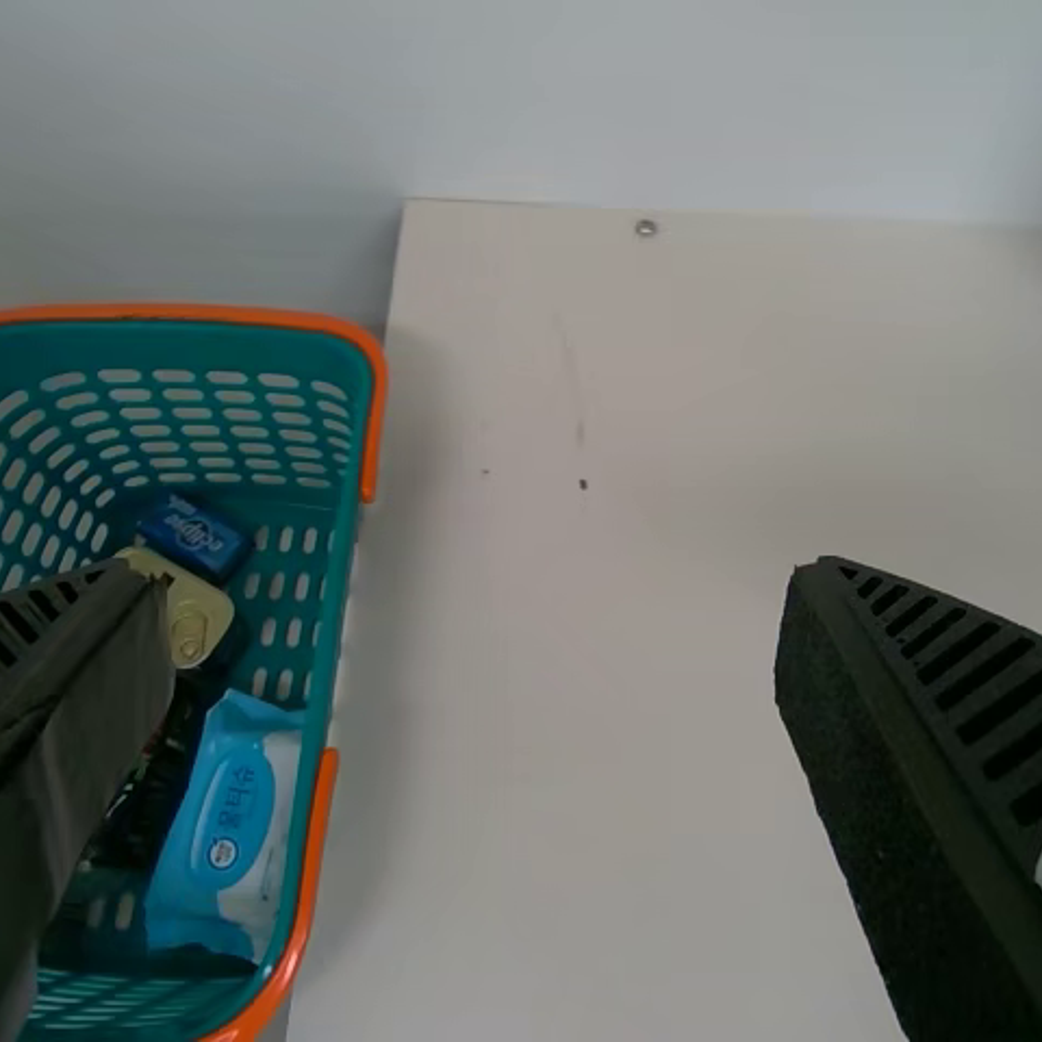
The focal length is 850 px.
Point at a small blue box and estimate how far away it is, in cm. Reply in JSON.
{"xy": [176, 530], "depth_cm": 60.7}
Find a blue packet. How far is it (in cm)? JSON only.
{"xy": [220, 869], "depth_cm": 47.8}
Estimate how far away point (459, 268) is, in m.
0.568
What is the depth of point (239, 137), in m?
0.555
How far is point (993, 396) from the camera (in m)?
0.533
